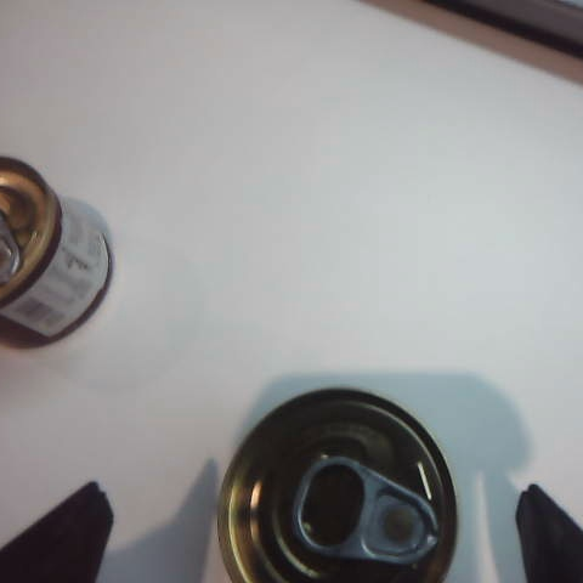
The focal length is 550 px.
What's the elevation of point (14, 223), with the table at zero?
It's 3.7 centimetres up.
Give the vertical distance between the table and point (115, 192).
Its height is 0.0 centimetres.
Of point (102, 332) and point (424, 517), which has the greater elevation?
It's point (424, 517).
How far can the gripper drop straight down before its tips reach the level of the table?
The tips are 7.0 centimetres up.
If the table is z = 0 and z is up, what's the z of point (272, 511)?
It's 3.6 centimetres up.
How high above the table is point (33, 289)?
Its height is 3.0 centimetres.
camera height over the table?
The camera is at 17.1 centimetres.
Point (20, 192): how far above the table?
Its height is 3.7 centimetres.
